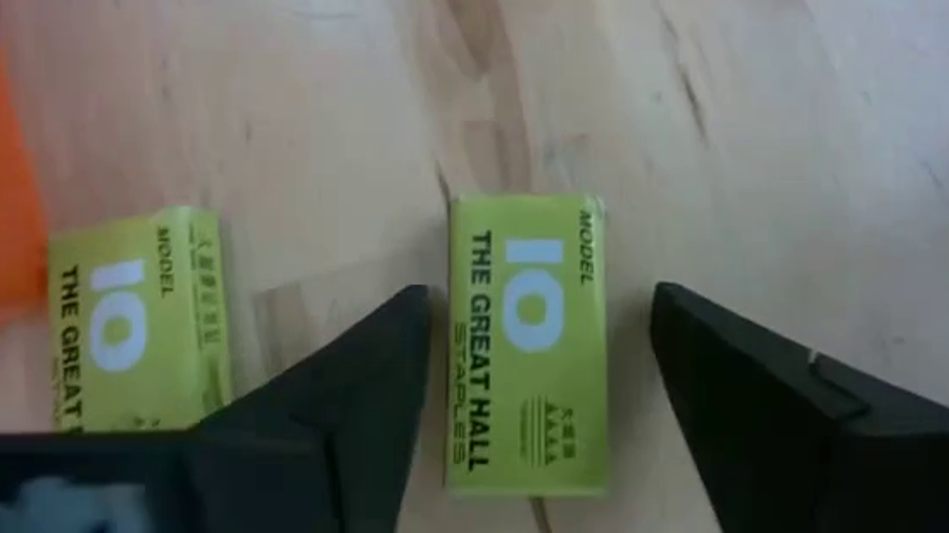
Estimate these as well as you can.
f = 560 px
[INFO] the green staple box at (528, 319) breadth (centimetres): 2.7
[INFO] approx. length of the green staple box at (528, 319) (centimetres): 5.1
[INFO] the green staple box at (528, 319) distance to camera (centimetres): 9.7
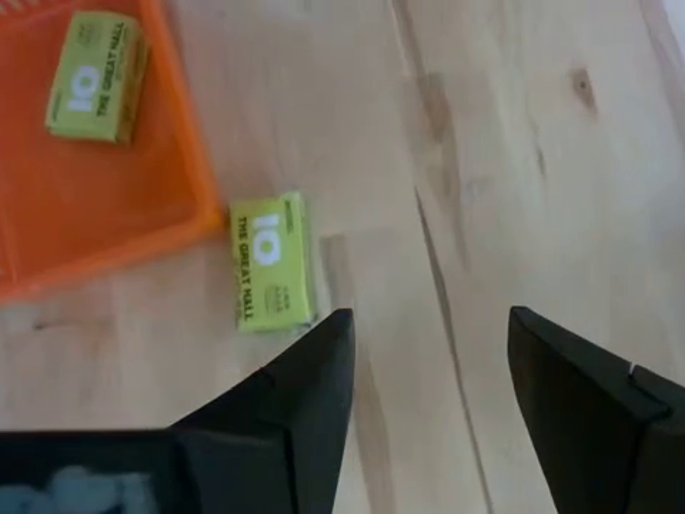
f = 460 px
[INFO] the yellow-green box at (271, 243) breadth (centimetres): 2.8
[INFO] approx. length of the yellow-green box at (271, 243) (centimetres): 5.1
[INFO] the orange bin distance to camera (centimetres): 19.6
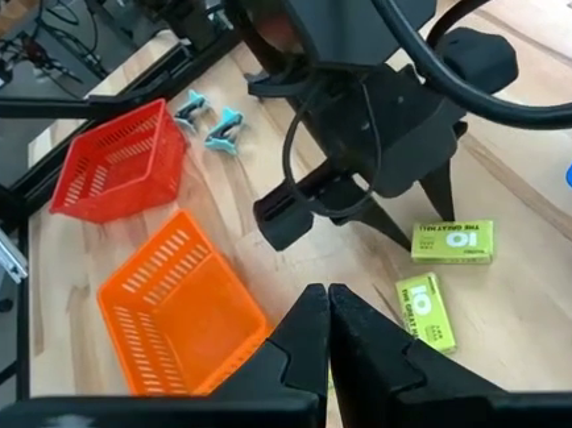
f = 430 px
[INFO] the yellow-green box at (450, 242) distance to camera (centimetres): 29.8
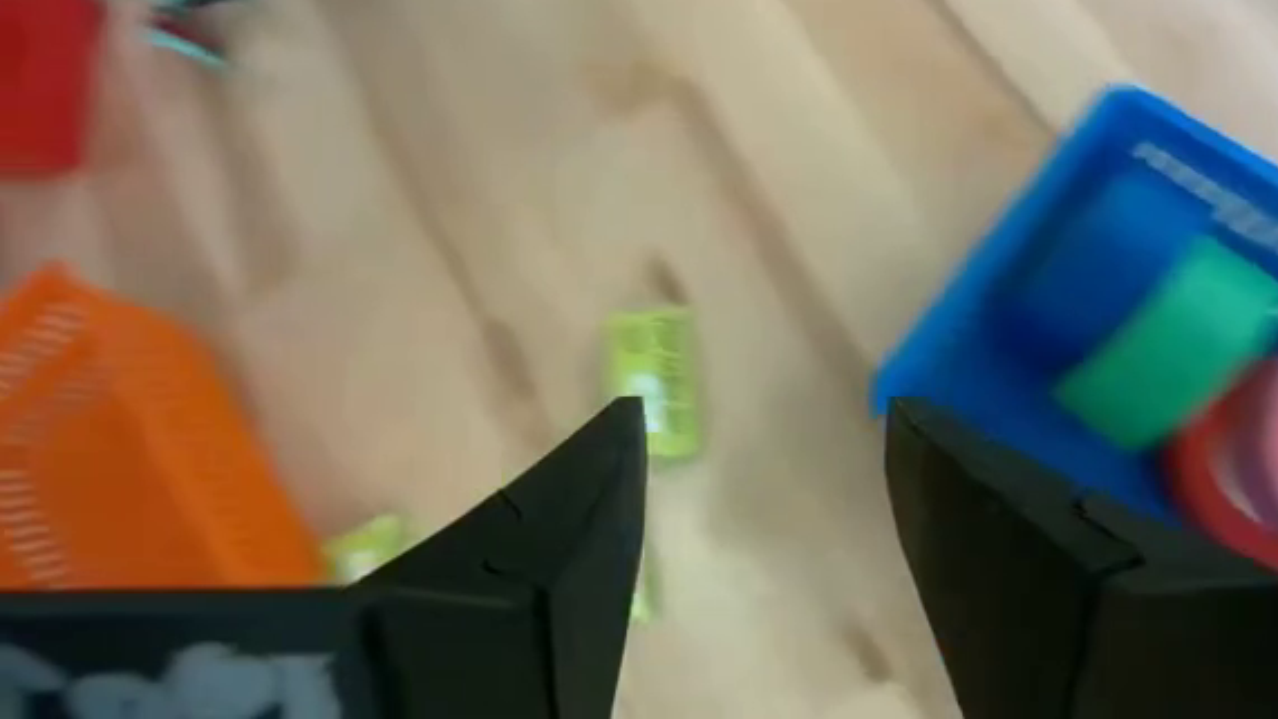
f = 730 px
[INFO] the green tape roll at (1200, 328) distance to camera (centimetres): 17.9
